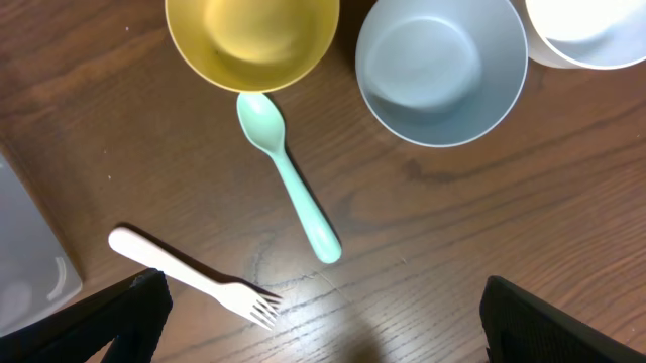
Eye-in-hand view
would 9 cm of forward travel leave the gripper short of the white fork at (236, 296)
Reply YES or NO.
YES
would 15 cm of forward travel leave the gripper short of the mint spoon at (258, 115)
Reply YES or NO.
YES
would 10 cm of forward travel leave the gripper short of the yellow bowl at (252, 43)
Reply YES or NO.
YES
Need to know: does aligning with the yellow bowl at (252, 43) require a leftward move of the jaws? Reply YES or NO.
YES
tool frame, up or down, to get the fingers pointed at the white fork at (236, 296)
down
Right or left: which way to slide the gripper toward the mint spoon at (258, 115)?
left
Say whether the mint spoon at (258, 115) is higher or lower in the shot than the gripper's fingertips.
higher
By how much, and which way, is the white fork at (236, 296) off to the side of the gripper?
left 7 cm
